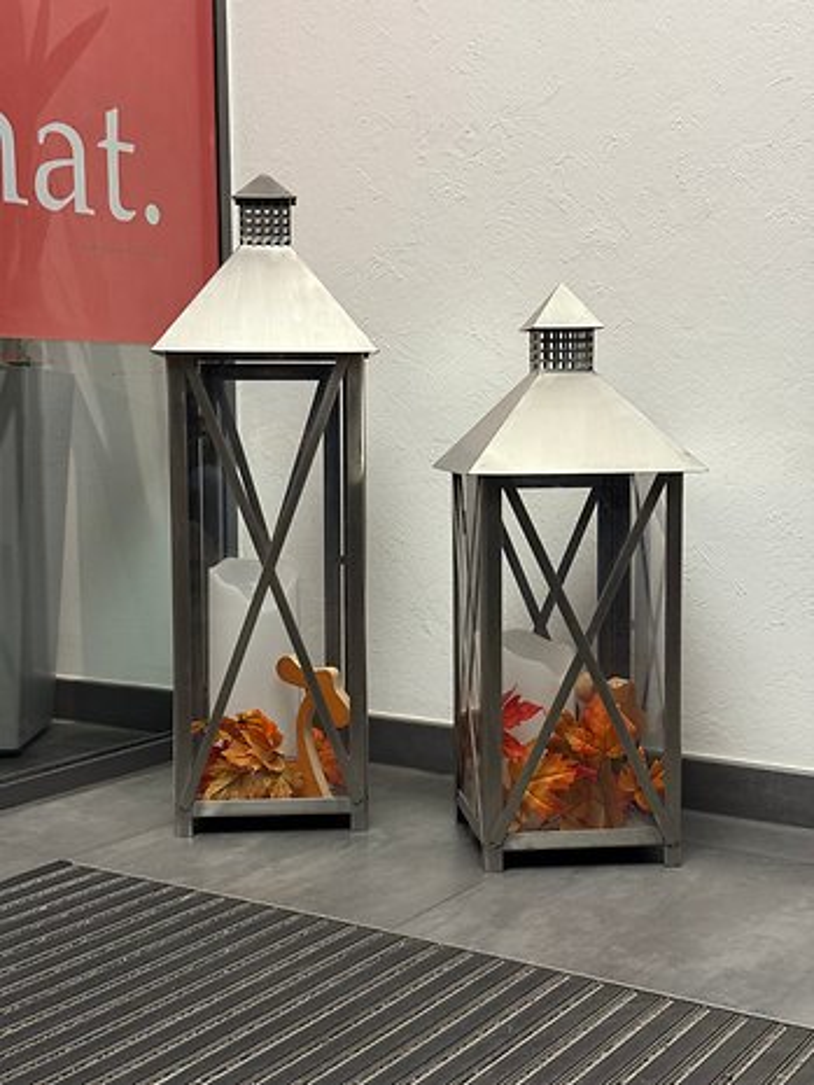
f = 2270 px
Does the x-shaped cross brace at x=269, y=556 fit in 0.04 m of space side to side? Yes or no? yes
How wide should I open the fingers to get around the perforated metal finial cap at x=560, y=332? [m] Approximately 0.08 m.
From the image, estimate how long the x-shaped cross brace at x=269, y=556 really is. [m] I'd say 0.57 m.
Along whichever side is longest, how long is the lantern corner post at x=180, y=582? [m] Somewhere around 0.57 m.
